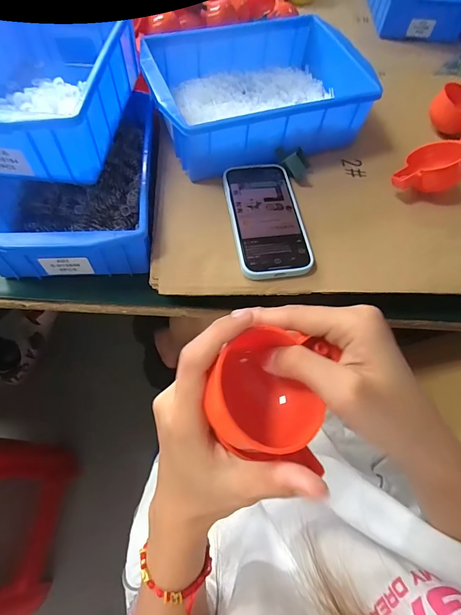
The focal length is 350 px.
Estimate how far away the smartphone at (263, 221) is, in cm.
38.6
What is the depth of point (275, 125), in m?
0.396
